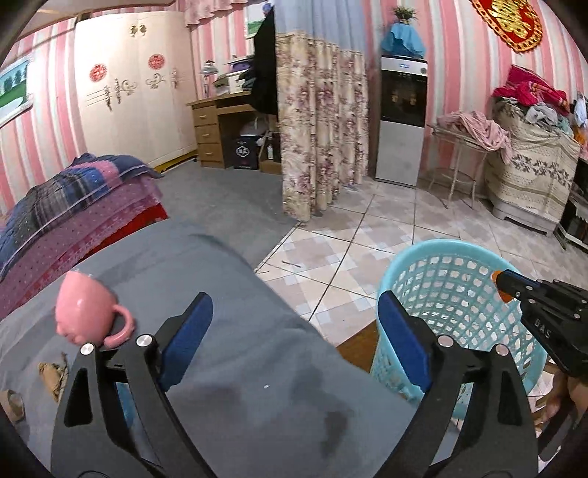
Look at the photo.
(1) Tell me: pixel (438, 178) or the tiled floor at (349, 257), which is nearer the camera?
Solution: the tiled floor at (349, 257)
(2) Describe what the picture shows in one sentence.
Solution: Black and blue grippers reach over a grey surface with a pink mug-shaped item on its left, beside a light blue basket, in a home with pink striped walls, a floral curtain and a tiled floor.
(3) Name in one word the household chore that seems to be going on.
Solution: Tidying
(4) Tell which is farther away: the blue basket at (450, 250) or pixel (227, 210).
Solution: pixel (227, 210)
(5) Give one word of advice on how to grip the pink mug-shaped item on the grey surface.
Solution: Gently
